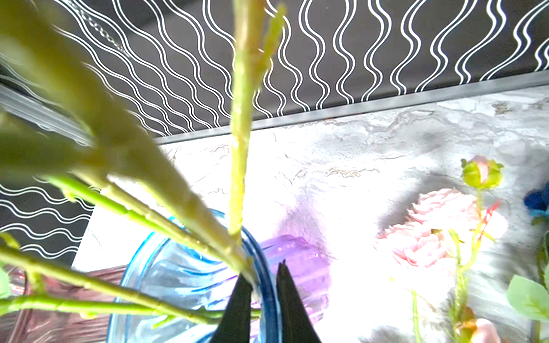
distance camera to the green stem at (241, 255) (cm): 9.1
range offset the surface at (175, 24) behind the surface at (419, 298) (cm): 7.0
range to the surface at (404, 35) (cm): 25.4
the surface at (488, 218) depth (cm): 18.5
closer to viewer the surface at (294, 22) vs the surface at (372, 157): surface at (294, 22)
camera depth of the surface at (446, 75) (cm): 29.4
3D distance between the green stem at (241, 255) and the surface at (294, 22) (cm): 28.1
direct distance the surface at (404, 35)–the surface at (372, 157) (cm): 15.7
